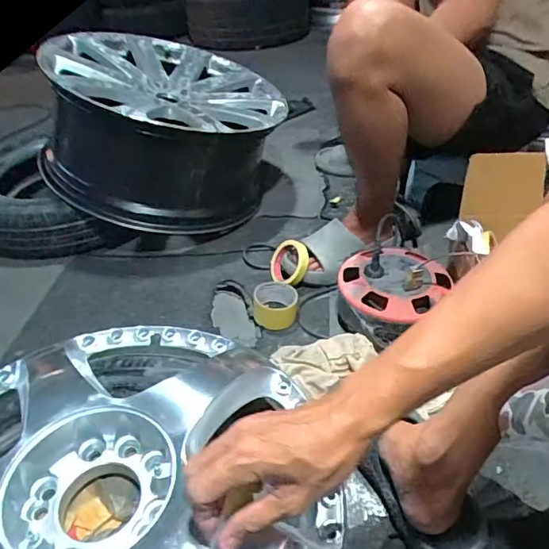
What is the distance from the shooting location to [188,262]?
117.5 centimetres

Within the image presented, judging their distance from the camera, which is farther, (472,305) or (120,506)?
(120,506)

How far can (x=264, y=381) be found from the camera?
55.2 centimetres

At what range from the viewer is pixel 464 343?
352 mm

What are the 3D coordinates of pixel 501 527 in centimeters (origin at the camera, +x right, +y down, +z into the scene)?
(28.1, 31.2, 62.5)

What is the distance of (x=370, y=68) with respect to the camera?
706mm

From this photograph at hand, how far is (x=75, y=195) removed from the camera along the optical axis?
111.5cm

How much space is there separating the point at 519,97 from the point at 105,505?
904 millimetres

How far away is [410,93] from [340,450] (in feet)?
1.951

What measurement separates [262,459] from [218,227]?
90.9cm

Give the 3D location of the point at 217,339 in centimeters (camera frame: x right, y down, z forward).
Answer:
(-6.9, 8.0, 61.6)

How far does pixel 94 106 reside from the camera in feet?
3.205

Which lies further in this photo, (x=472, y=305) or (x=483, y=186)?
(x=483, y=186)

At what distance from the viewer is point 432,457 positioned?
1.905 ft

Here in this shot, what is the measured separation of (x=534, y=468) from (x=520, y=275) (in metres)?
0.458

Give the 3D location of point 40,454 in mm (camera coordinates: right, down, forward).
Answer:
(-224, 172, 483)

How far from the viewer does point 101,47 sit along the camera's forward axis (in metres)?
1.265

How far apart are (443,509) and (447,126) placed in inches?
24.13

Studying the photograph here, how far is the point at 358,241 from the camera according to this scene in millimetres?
1049

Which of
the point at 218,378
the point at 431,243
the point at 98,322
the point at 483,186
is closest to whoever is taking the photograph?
the point at 218,378

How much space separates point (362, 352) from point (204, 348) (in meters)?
0.313

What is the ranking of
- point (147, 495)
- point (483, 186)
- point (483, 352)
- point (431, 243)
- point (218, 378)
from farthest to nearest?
1. point (431, 243)
2. point (483, 186)
3. point (218, 378)
4. point (147, 495)
5. point (483, 352)

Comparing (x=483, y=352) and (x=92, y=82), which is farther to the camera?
(x=92, y=82)
